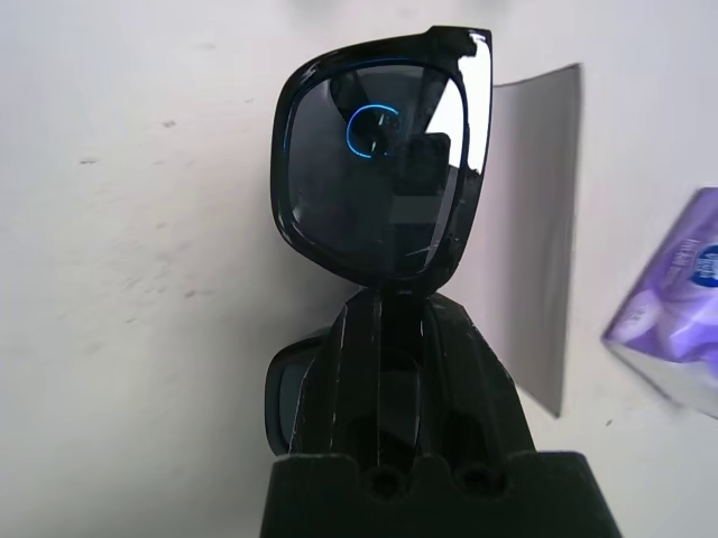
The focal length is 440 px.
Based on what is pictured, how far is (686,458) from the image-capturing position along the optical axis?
0.364 metres

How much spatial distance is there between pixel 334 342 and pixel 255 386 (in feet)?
0.389

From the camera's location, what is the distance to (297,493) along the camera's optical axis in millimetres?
60

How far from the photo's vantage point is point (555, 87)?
0.190m

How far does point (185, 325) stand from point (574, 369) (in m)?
0.243

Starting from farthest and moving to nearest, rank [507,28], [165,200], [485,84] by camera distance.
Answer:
1. [507,28]
2. [165,200]
3. [485,84]

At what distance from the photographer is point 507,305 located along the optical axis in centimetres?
24.5

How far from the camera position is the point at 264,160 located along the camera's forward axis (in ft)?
0.611

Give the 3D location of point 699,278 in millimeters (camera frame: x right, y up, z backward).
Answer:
(199, -7, -256)

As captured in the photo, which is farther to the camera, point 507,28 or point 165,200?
point 507,28

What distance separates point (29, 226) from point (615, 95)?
29.2 cm

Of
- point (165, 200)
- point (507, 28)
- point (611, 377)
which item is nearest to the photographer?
point (165, 200)

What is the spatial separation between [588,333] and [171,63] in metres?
0.279

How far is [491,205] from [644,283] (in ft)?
0.429

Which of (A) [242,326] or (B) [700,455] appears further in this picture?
(B) [700,455]

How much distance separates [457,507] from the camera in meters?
0.058

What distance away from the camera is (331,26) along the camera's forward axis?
0.184 metres

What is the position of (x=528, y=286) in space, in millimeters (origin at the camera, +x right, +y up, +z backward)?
(89, -10, -226)

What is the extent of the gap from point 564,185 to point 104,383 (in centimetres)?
21.3

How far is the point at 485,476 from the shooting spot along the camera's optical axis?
64 mm

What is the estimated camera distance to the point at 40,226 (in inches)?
6.34

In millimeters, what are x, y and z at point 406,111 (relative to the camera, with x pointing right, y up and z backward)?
(13, 39, -112)
